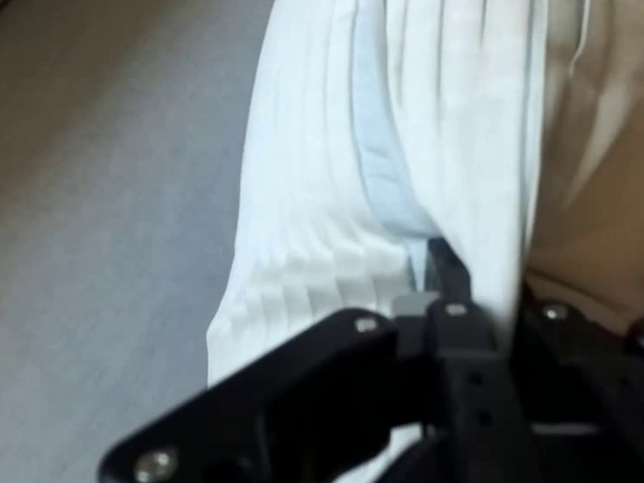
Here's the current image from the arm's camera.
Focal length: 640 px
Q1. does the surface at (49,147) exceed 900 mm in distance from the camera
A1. No

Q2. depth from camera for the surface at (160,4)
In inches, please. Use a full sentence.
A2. The distance from the camera to the surface at (160,4) is 21.9 in.

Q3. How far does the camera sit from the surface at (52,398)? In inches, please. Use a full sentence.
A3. From the lens, the surface at (52,398) is about 20.7 in away.

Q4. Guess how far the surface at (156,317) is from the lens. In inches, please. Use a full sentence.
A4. Seen from the camera, the surface at (156,317) lies at a depth of 20.8 in.

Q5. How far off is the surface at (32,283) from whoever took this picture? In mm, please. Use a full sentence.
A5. In this image, the depth of the surface at (32,283) is roughly 536 mm.

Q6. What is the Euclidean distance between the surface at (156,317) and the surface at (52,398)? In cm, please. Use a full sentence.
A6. In the real scene, the surface at (156,317) and the surface at (52,398) are separated by 10.4 cm, point to point.

